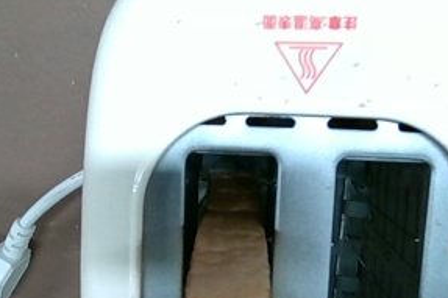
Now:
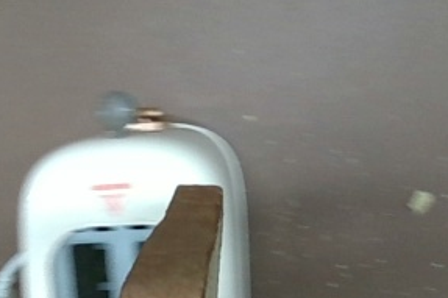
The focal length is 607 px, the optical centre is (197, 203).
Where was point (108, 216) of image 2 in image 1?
[291, 90]
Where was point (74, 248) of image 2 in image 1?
[192, 163]
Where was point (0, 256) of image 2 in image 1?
[12, 192]
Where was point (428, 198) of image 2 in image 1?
out of view
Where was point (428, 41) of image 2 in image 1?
out of view
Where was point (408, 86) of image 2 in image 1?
out of view
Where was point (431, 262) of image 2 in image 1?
out of view
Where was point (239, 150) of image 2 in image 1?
hidden
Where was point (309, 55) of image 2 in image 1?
out of view
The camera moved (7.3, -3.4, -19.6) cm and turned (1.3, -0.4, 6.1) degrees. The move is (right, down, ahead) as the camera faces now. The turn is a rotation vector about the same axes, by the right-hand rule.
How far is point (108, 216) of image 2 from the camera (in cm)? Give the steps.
Match in image 1: (291, 90)
Lens distortion: small
Corrected for the turn = (291, 90) rotated by (-1.3, 0.4, -6.1) degrees = (283, 95)
Shift in x = 283 - 108 = 175 px
Pixels from centre = 283 - 197 = 86 px
Depth = (focal length × move right - pixels from centre × move ahead) / shift = (607 × 7.3 - 86 × (-19.6)) / 175 = (4431.1 - (-1685.6)) / 175 = 6116.7 / 175 = 35.0 cm
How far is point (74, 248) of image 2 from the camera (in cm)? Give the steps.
Match in image 1: (192, 163)
Lens distortion: small
Corrected for the turn = (192, 163) rotated by (-1.3, 0.4, -6.1) degrees = (193, 177)
Shift in x = 193 - 74 = 119 px
Pixels from centre = 193 - 197 = -4 px
Depth = (focal length × move right - pixels from centre × move ahead) / shift = (607 × 7.3 - (-4) × (-19.6)) / 119 = (4431.1 - 78.4) / 119 = 4352.7 / 119 = 36.6 cm
